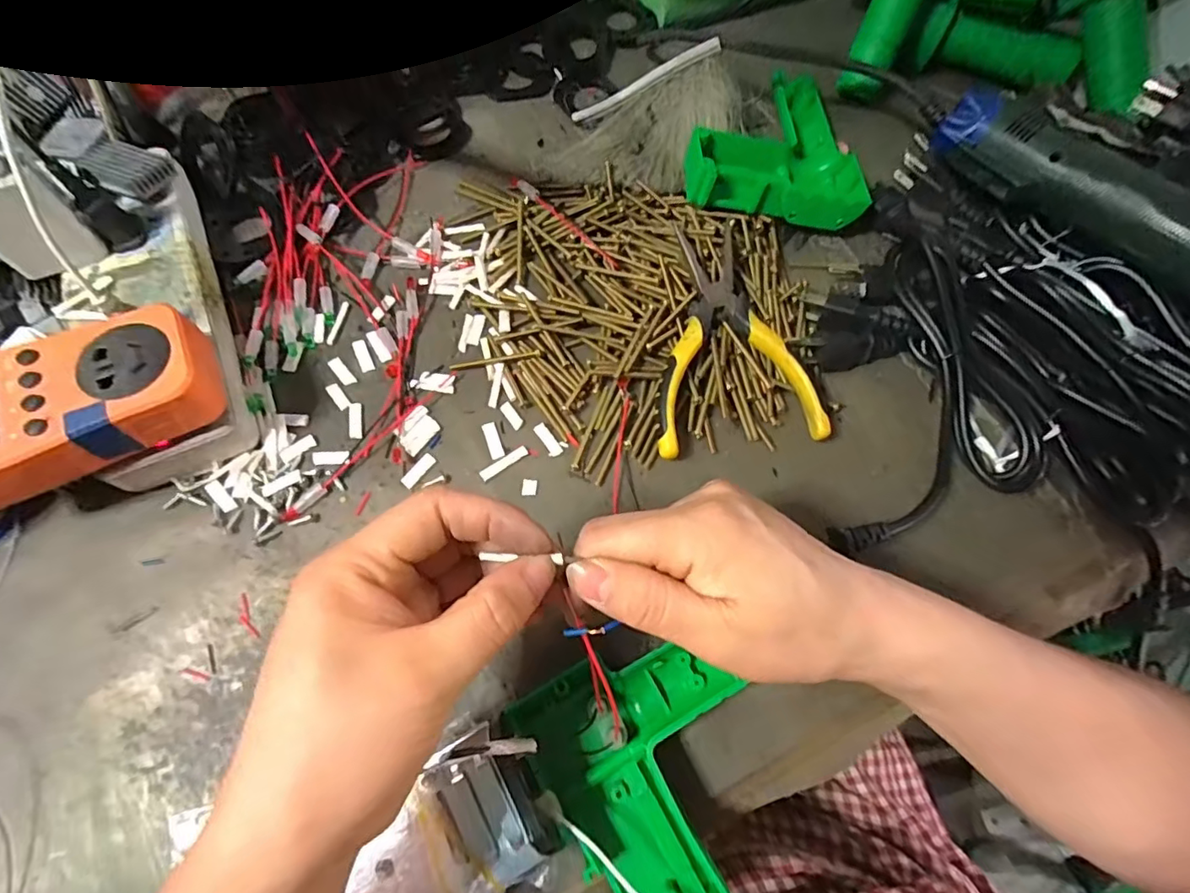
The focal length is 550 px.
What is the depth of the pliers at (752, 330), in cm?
33.2
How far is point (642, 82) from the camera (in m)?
0.382
